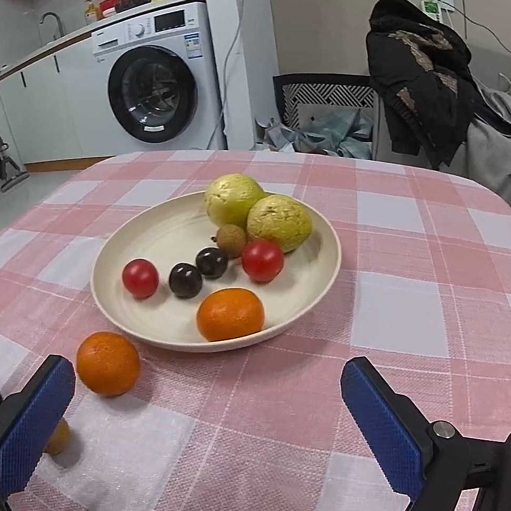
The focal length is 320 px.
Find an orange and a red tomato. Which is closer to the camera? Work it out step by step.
Orange: pixel (232, 312), depth ≈ 18.4 cm
Red tomato: pixel (261, 257), depth ≈ 23.2 cm
Depths: 18.4 < 23.2
Answer: orange
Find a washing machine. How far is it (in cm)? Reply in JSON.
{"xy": [153, 73], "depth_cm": 145.5}
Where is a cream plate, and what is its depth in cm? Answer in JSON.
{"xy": [167, 235], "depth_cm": 31.7}
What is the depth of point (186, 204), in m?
0.328
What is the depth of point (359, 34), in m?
1.233
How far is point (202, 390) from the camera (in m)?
0.186
